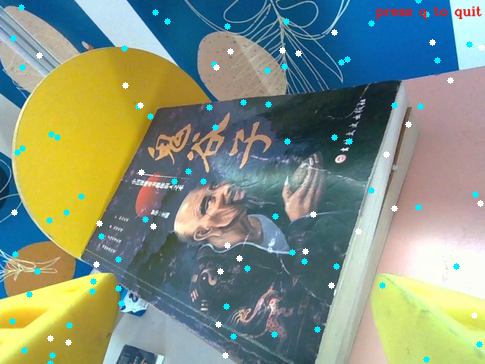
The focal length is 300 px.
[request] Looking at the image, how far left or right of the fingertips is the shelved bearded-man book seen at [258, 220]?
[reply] Right 0.3 inches
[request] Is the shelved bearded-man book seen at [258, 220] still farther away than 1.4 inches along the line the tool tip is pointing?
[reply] Yes
